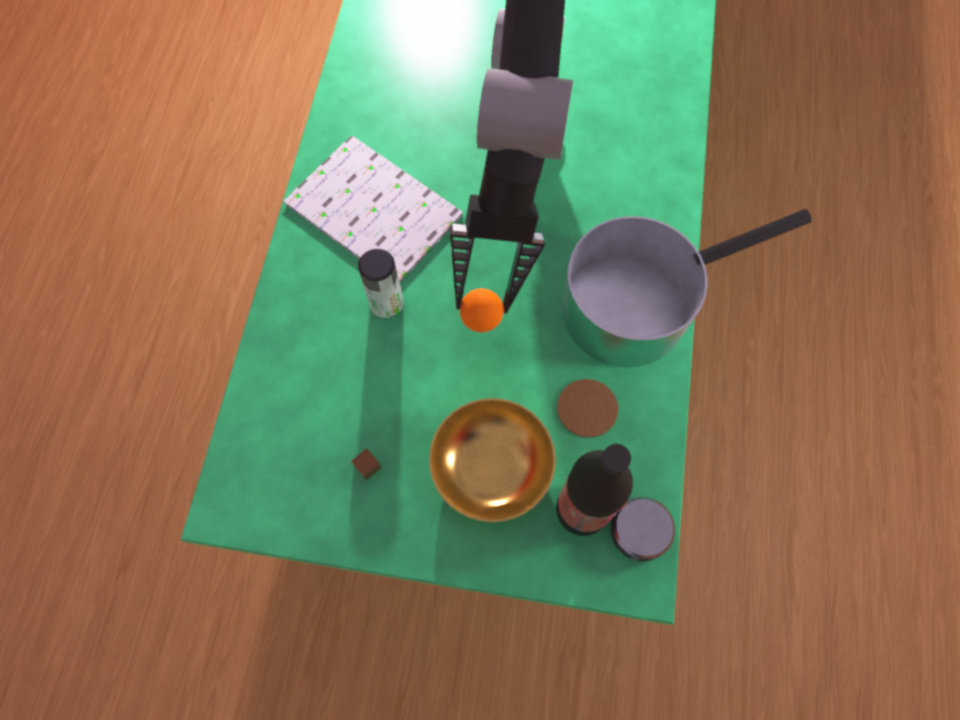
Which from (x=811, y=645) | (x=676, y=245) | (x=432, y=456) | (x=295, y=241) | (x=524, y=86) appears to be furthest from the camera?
(x=811, y=645)

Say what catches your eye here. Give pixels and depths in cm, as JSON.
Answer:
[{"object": "book", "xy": [373, 206], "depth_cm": 126.6}, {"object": "pot", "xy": [644, 285], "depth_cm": 122.0}]

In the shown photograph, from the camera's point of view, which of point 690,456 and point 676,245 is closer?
point 676,245

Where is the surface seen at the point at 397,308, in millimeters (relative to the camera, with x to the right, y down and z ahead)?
(-128, -80, 1186)

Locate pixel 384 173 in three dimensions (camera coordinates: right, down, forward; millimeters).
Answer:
(-161, -314, 1289)

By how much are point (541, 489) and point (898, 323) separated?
1315mm

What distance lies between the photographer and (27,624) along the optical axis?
1664 millimetres

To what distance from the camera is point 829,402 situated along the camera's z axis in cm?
184.5

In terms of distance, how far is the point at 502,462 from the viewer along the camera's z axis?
1.115m

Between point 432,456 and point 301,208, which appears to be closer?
point 432,456

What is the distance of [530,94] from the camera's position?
2.773 ft

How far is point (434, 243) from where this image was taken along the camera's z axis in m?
1.250

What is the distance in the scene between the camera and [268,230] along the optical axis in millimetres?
2023

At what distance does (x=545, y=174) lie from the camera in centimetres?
130.1

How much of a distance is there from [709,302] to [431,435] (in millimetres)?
1072

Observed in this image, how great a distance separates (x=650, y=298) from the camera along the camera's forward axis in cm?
121.1

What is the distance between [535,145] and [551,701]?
1.214 m

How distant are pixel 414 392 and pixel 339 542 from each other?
24.4cm
